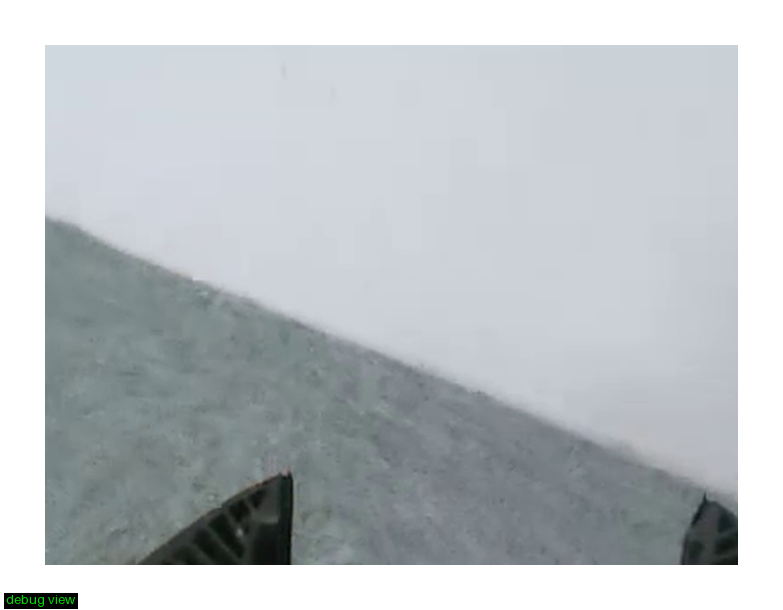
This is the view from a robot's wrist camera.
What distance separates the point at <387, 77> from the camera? about 42.4 centimeters
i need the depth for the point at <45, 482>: about 38.4 centimeters
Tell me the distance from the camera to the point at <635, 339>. about 45.8 centimeters
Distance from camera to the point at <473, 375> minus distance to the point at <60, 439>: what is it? about 8.8 centimeters
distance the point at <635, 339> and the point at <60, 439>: about 31.5 centimeters
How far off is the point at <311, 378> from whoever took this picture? about 46.7 centimeters
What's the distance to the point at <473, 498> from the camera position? about 43.2 centimeters
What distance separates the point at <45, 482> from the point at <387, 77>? about 26.5 centimeters
